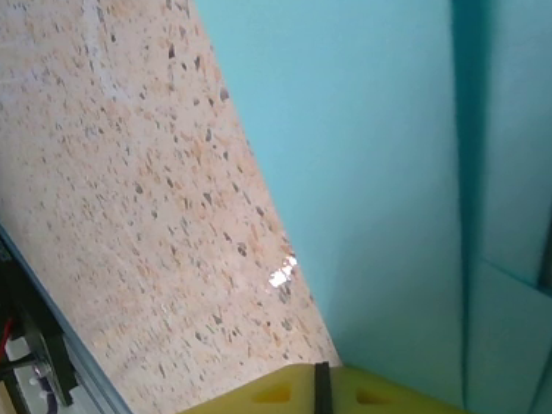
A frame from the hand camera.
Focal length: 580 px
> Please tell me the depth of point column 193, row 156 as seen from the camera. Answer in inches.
4.4 inches
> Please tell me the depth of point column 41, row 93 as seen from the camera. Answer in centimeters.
18.6 centimeters
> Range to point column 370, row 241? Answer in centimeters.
7.3 centimeters
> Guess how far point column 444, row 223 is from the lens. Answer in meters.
0.062 meters
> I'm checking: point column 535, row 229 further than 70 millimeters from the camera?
no
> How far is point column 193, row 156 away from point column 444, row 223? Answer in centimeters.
6.2 centimeters
